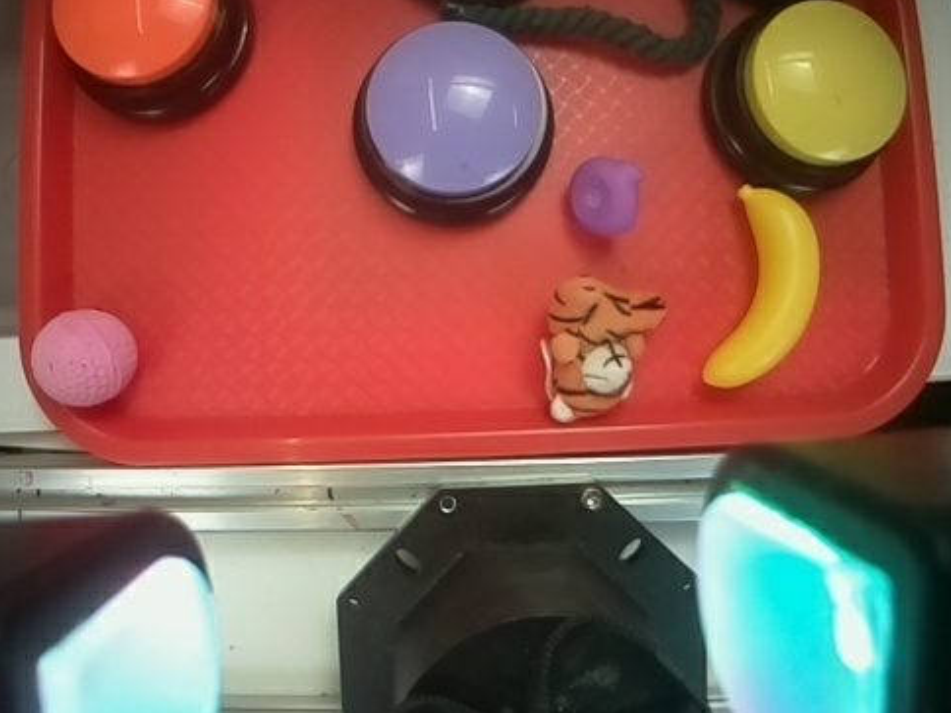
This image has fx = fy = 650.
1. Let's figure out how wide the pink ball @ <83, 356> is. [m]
0.043
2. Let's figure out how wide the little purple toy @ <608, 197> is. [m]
0.030
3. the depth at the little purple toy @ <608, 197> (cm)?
26.4
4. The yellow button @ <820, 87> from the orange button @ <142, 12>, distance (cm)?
28.4
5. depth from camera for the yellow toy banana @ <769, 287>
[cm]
27.5
